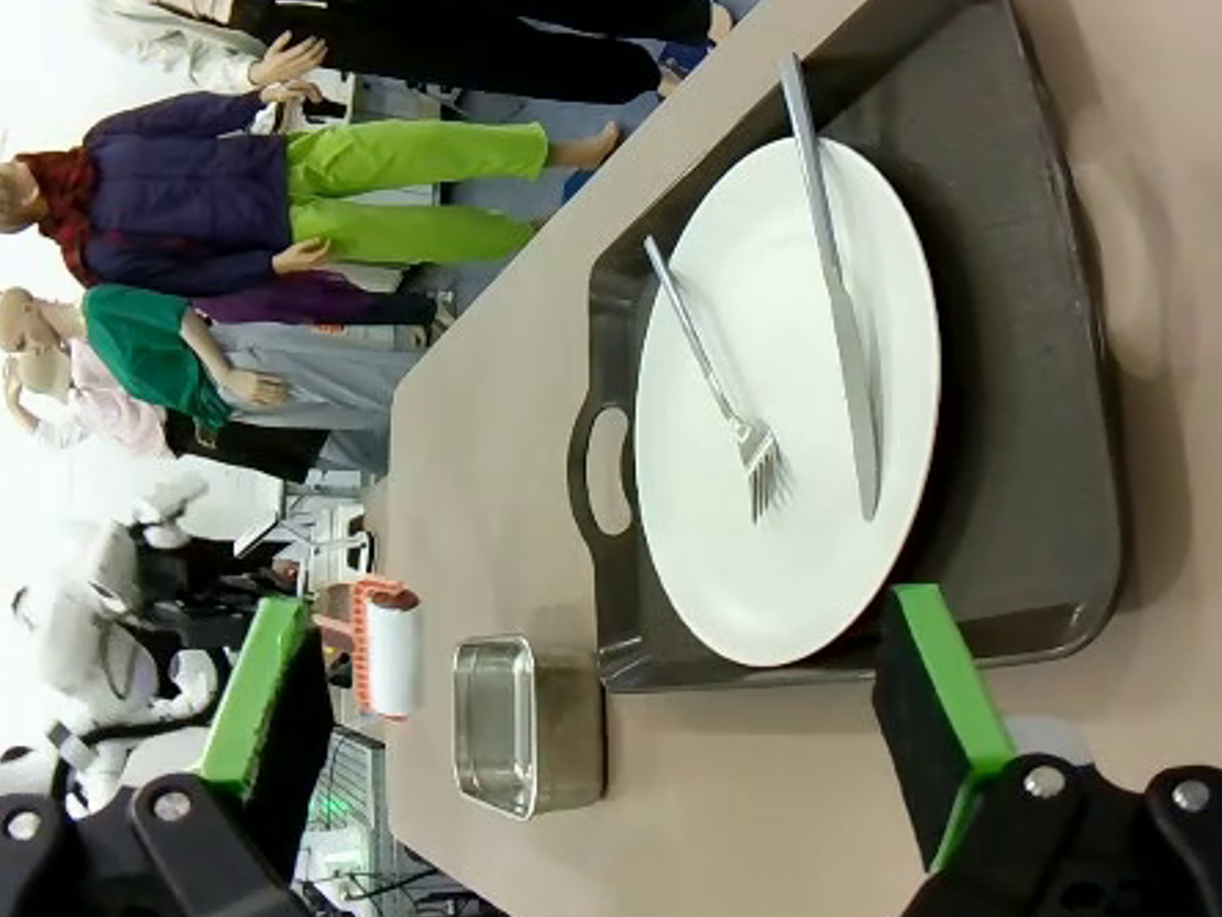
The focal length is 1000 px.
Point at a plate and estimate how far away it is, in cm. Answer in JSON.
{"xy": [772, 587], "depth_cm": 46.6}
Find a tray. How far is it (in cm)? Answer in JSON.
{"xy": [926, 78], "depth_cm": 42.6}
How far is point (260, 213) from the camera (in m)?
2.481
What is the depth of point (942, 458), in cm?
39.4
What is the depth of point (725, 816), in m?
0.503
